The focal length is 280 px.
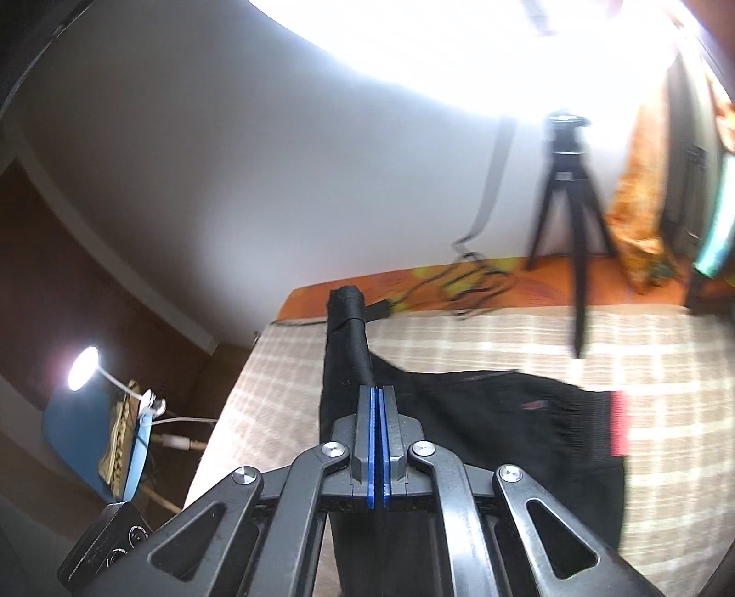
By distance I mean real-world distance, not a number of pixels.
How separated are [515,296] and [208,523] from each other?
328 mm

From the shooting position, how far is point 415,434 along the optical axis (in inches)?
3.47

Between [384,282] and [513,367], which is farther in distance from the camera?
[384,282]

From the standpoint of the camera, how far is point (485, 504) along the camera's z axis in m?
0.06

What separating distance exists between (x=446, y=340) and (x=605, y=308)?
0.19 meters

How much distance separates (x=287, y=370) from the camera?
0.44m

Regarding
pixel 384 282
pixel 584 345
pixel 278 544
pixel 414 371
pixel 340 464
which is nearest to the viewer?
pixel 278 544

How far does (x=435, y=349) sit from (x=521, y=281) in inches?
5.13

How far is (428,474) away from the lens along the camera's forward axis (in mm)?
70

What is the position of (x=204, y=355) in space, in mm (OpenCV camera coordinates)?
(-921, 219, 1406)

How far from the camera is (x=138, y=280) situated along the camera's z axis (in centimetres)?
104.3

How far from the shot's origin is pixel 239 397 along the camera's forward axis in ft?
1.55

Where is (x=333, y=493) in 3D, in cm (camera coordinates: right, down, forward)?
(-0.9, 4.6, 6.3)

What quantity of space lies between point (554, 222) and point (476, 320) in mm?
147

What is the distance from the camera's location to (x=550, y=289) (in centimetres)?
27.1

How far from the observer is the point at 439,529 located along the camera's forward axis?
4.8 centimetres

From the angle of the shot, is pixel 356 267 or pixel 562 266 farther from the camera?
pixel 356 267

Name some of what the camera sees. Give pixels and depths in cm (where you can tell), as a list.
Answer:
- blue round stool (77, 432)
- red band (618, 425)
- checked bed (551, 335): 24.2 cm
- soft black fabric pants (483, 413)
